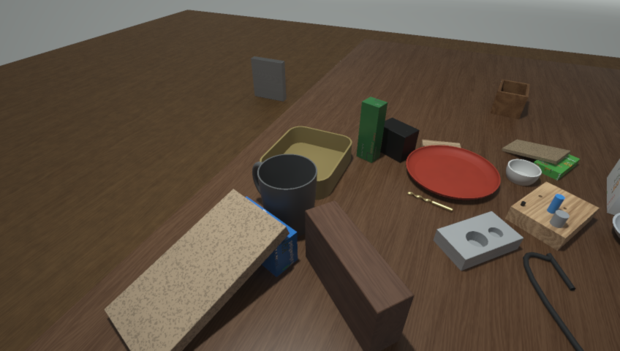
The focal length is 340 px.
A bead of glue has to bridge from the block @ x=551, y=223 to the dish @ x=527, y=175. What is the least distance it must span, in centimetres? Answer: 1.8 centimeters
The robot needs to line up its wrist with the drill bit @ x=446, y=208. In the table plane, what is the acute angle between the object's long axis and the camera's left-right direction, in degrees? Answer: 36°
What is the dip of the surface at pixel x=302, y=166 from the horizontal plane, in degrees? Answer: 88°
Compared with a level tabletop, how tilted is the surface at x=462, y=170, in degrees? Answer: 0°
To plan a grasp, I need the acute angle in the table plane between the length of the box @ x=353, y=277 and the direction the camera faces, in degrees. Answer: 26°
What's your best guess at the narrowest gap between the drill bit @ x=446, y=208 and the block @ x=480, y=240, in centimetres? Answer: 3.7 centimeters
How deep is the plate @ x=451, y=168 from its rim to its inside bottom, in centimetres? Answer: 1.2 centimeters
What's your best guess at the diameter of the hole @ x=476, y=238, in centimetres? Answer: 2.9 centimeters
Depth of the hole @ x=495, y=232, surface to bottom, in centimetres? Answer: 1.0 centimeters
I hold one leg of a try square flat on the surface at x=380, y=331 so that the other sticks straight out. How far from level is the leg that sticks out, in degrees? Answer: 0°
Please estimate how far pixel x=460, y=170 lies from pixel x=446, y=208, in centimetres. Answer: 12.0 centimeters
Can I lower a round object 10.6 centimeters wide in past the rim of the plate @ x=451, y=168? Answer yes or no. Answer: yes
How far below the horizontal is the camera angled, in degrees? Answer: 37°
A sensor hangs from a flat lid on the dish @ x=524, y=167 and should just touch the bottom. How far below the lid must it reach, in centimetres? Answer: 2.2 centimeters
